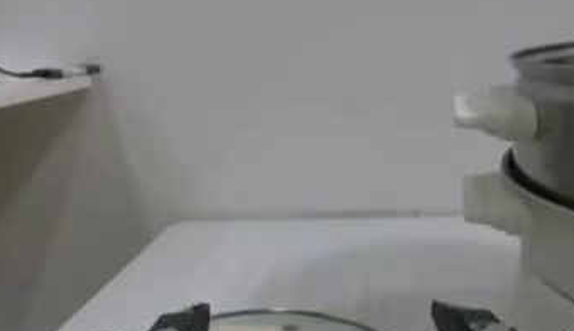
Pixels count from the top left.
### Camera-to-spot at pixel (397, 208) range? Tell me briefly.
Roughly 714 mm.

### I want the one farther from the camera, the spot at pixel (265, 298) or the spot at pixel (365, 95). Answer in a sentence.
I'd go with the spot at pixel (365, 95).

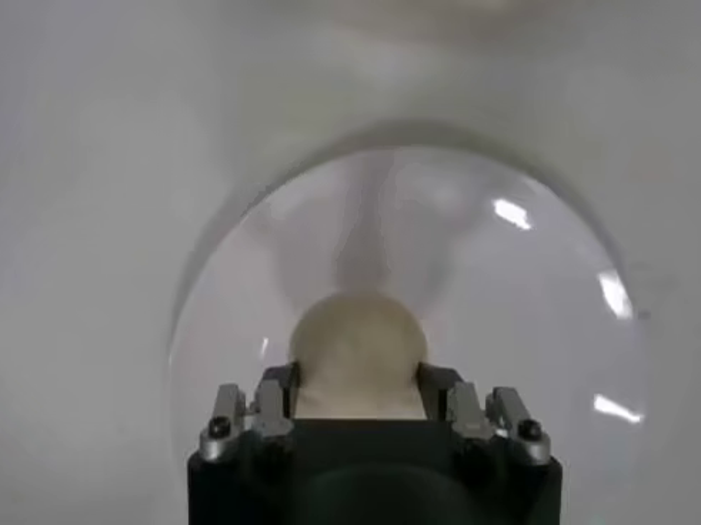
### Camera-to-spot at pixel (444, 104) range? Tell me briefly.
Roughly 328 mm.

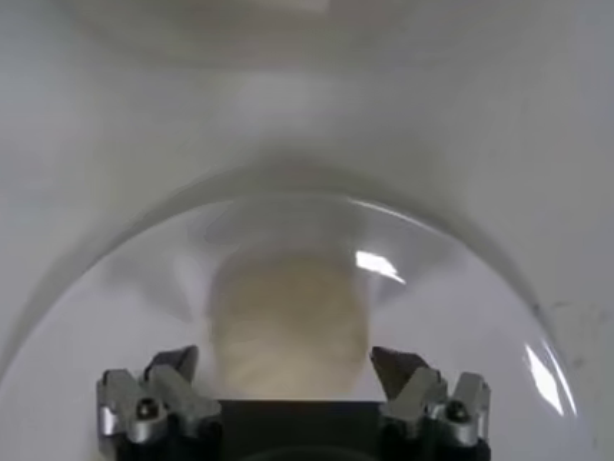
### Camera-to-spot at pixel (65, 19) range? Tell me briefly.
Roughly 248 mm.

